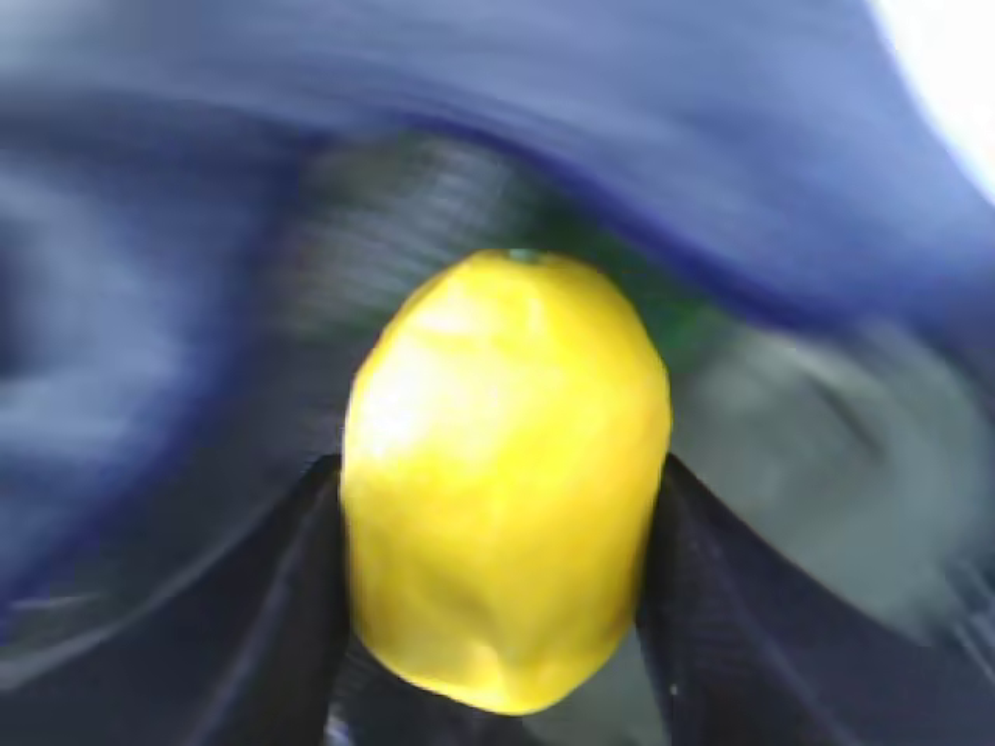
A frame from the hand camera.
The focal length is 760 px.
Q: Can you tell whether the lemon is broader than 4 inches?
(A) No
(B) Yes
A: (A)
